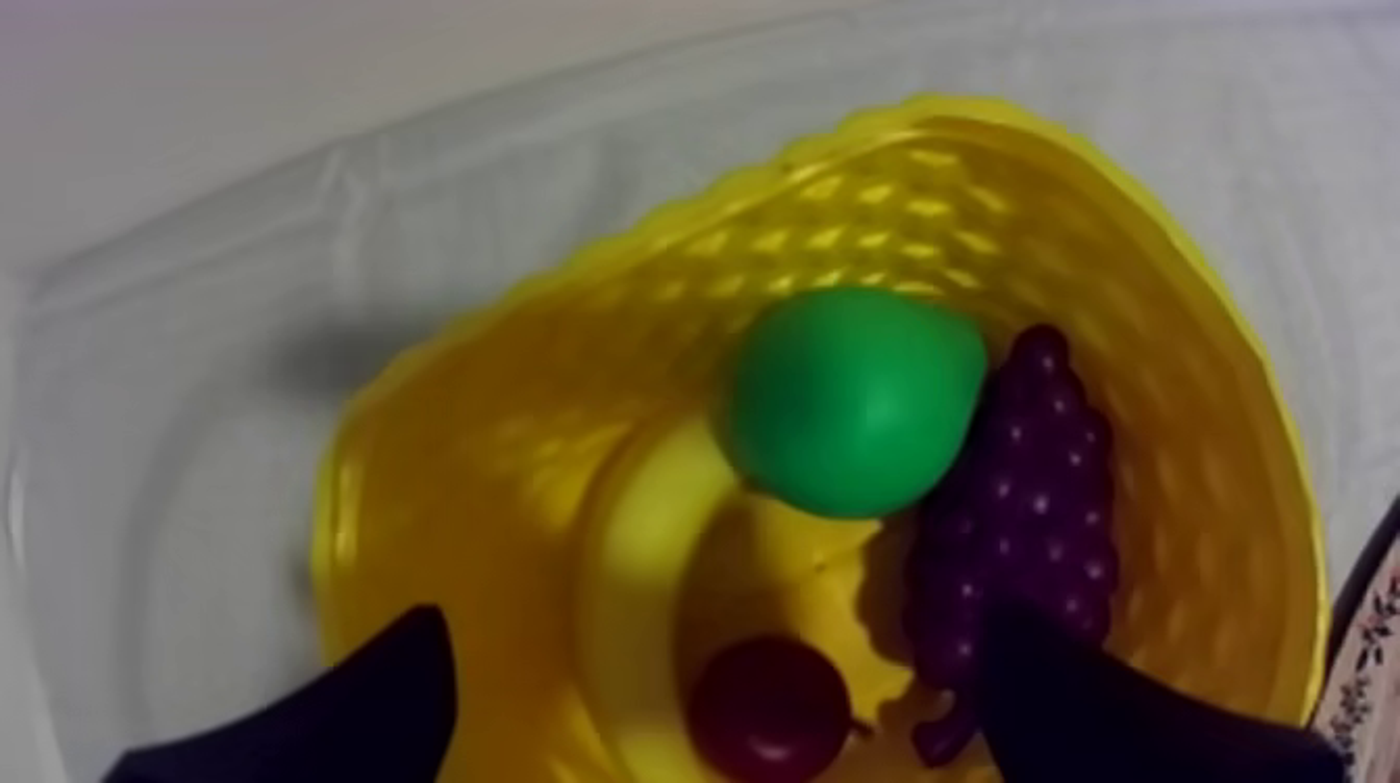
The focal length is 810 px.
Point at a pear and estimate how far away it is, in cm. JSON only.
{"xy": [853, 400], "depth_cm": 20.6}
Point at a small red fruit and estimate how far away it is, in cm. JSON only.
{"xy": [771, 709], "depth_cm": 22.6}
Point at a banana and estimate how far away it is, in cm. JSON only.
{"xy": [634, 563], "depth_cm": 24.2}
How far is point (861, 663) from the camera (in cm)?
25.2
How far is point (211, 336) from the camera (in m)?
0.308
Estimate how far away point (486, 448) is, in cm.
21.1
